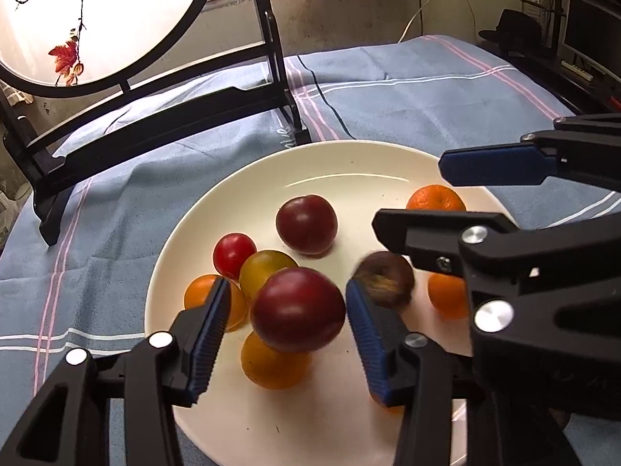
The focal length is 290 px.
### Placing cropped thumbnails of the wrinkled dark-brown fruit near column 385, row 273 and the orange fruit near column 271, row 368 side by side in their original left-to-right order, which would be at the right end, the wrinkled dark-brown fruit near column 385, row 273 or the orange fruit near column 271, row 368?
the wrinkled dark-brown fruit

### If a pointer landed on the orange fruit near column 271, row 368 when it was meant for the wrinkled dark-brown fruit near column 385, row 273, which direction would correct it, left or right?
right

